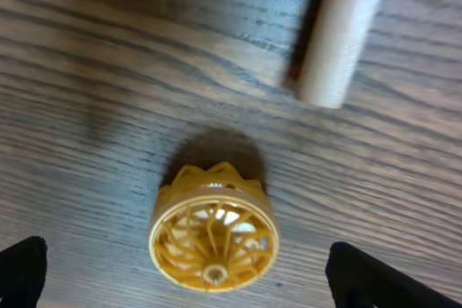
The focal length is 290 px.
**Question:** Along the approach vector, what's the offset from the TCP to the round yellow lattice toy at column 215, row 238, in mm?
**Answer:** 9 mm more.

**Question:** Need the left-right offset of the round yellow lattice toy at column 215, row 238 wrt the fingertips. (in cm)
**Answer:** Roughly 1.0 cm right for the round yellow lattice toy at column 215, row 238.

